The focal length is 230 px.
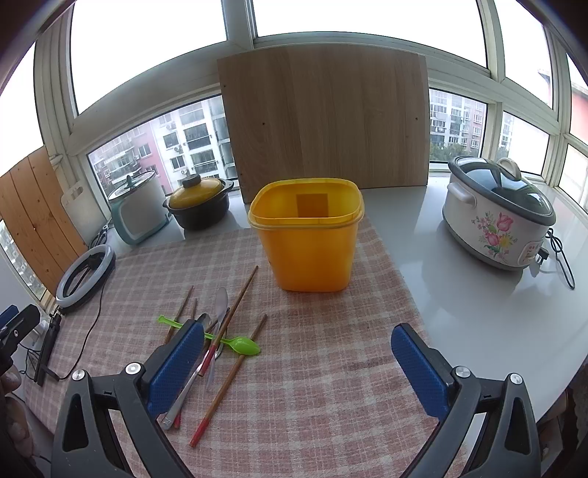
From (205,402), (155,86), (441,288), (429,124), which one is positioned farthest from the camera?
(429,124)

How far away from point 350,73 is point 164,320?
68.3 centimetres

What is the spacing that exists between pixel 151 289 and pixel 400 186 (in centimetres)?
71.3

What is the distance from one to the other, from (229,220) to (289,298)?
308mm

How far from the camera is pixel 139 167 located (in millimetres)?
609

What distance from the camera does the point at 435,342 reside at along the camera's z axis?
0.833 feet

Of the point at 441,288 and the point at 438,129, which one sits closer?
the point at 441,288

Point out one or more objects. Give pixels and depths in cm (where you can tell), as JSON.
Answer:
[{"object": "wooden board", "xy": [323, 121], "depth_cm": 50.4}, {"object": "empty yellow tub", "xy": [308, 242], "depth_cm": 28.3}, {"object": "flowered rice cooker", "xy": [499, 217]}, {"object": "green plastic spoon", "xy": [242, 345], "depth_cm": 27.4}]

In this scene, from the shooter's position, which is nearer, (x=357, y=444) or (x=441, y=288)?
(x=357, y=444)

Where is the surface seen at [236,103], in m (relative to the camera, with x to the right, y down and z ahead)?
(-0.150, -0.381, 0.458)

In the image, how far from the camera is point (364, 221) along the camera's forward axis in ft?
1.60

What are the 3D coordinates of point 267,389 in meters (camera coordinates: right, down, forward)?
(-0.034, 0.161, 0.238)

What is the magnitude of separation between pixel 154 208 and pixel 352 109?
600mm

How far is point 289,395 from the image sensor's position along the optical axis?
0.757 feet

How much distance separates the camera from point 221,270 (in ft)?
1.35

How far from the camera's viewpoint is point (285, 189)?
352 millimetres

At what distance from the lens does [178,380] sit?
7.4 cm

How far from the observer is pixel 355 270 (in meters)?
0.38
